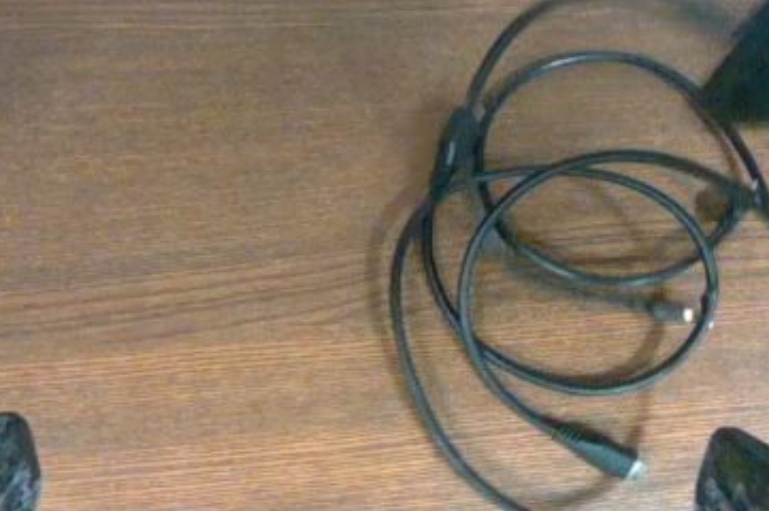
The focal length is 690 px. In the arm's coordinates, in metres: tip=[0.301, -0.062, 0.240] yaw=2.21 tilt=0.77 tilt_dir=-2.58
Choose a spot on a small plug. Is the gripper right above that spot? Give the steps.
Small plug: at (616, 458)
Where the gripper would land: (340, 445)
Offset right in the image ≈ 0.136 m
Offset up in the image ≈ -0.005 m
Image right, in the arm's axes = (cos(yaw), sin(yaw)) = (cos(2.21), sin(2.21)) = (-0.597, 0.803)
Image up, in the arm's axes = (-sin(yaw), cos(yaw)) = (-0.803, -0.597)
Move = offset right × image right + offset up × image up = 0.136 × (-0.597, 0.803) + (-0.005) × (-0.803, -0.597) = (-0.077, 0.112) m
Goal = tip + move = (0.301, -0.062) + (-0.077, 0.112) = (0.224, 0.050) m
Length of the move = √((-0.077)² + 0.112²) = 0.136 m
Lined up (within 0.02 m)? 0.136 ≥ 0.02, so no
